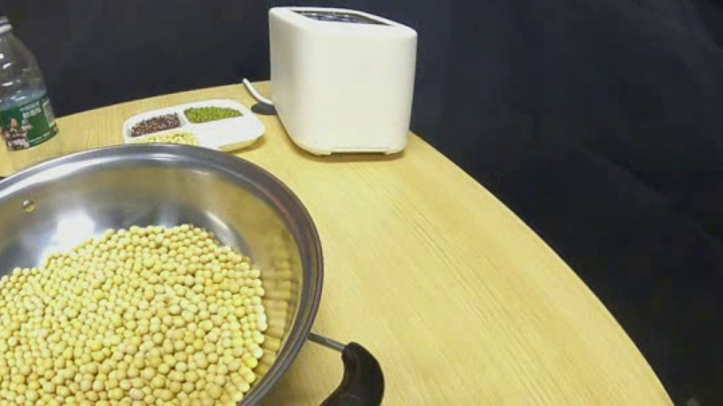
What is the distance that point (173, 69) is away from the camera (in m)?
0.654

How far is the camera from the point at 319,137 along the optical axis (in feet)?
1.340

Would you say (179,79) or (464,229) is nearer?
(464,229)

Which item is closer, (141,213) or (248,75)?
(141,213)

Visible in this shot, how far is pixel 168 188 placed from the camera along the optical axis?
0.864 feet

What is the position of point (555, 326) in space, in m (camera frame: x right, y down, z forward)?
(0.138, 0.079, 0.260)

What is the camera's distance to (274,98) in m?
0.530

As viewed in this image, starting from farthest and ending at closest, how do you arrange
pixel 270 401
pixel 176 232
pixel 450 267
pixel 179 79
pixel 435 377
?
pixel 179 79
pixel 450 267
pixel 176 232
pixel 435 377
pixel 270 401

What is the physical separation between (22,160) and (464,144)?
0.751 metres

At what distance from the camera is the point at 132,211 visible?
0.860 feet

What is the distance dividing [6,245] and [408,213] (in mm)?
306

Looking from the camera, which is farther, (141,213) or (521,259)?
(521,259)

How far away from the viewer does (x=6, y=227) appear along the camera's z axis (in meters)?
0.215

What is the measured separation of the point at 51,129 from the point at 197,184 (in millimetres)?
215

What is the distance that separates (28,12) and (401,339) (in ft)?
2.314

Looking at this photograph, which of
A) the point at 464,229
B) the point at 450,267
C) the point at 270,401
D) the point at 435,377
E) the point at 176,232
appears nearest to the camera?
the point at 270,401

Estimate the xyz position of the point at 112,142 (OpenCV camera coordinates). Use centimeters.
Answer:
(-28.8, -9.6, 45.3)

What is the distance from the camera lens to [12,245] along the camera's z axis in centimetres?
21.7

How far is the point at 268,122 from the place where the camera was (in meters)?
0.508

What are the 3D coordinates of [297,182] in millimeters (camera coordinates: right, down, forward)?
(-56, -20, 383)

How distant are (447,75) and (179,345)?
793 mm

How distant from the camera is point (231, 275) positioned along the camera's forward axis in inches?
9.13
